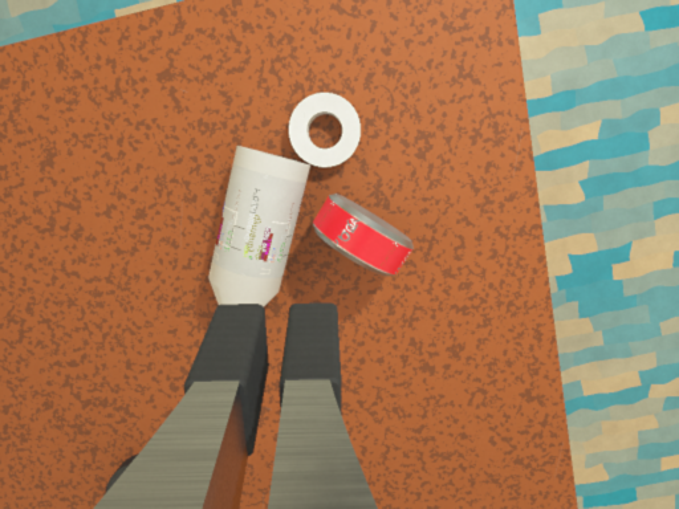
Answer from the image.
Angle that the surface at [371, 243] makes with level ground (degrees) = 7°
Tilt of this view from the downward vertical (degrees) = 11°
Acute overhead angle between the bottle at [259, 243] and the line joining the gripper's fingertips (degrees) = 75°
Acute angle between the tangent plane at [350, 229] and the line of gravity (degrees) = 70°
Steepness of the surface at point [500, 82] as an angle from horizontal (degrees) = 0°
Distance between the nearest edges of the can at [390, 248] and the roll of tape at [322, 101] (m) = 0.027 m
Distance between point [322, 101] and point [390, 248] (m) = 0.144 m
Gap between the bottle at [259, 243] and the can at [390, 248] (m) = 0.016 m
